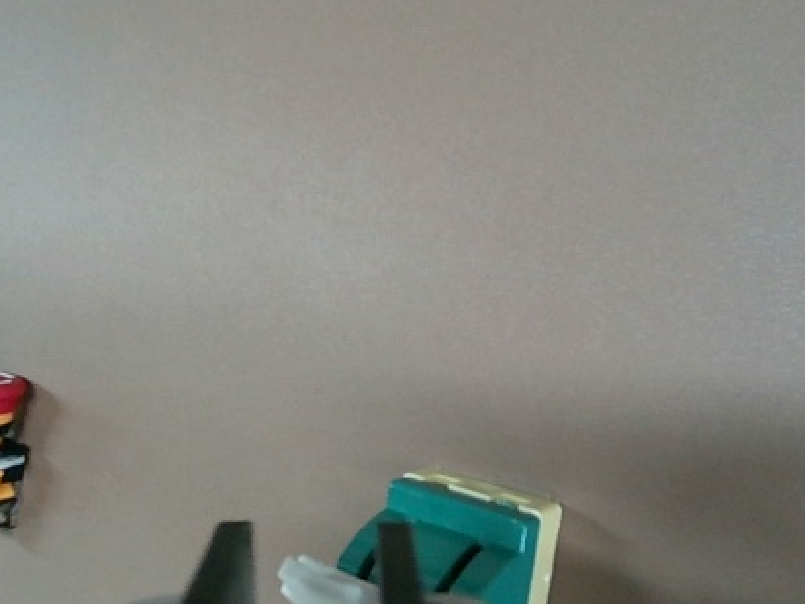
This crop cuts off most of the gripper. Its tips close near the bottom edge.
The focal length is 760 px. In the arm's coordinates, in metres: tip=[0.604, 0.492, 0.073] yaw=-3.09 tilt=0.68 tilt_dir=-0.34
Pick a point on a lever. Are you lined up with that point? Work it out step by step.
Lever: pixel (320, 603)
Spot straight below the gripper: (366, 564)
Offset right in the picture ≈ -0.007 m
Offset up in the picture ≈ -0.008 m
Picture right, in the arm's axes = (cos(yaw), sin(yaw)) = (cos(-3.09), sin(-3.09)) = (-0.999, -0.052)
Picture up, in the arm's axes = (-sin(yaw), cos(yaw)) = (0.052, -0.999)
Move = offset right × picture right + offset up × picture up = -0.007 × (-0.999, -0.052) + (-0.008) × (0.052, -0.999) = (0.007, 0.008) m
New position = tip + move = (0.604, 0.492) + (0.007, 0.008) = (0.611, 0.500) m
Distance to move = √(0.007² + 0.008²) = 0.011 m
Lined up (within 0.02 m)? 0.011 < 0.02, so yes
